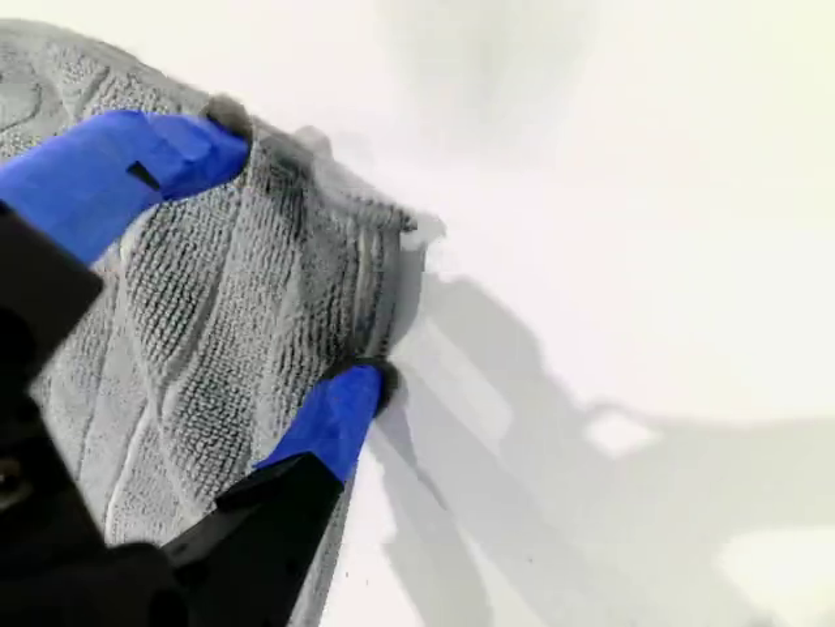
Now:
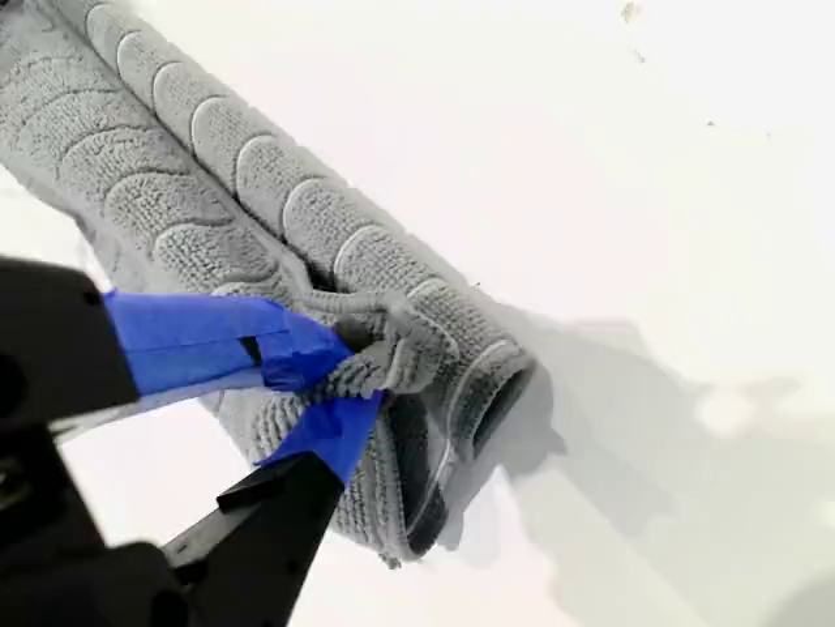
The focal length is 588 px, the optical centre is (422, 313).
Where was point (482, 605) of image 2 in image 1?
out of view
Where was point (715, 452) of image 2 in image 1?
out of view
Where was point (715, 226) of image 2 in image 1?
out of view
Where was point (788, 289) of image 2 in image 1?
out of view
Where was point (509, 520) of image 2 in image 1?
out of view
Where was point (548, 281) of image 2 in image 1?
out of view
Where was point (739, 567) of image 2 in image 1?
out of view
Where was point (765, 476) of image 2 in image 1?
out of view
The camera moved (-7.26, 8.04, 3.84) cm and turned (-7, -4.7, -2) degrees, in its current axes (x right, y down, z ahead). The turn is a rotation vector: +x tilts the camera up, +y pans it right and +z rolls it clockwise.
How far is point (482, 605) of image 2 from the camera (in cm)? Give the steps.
In image 1: out of view, so can't triangulate
Estimated depth: about 17.4 cm
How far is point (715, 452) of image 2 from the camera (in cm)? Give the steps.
In image 1: out of view, so can't triangulate
Estimated depth: about 12.9 cm
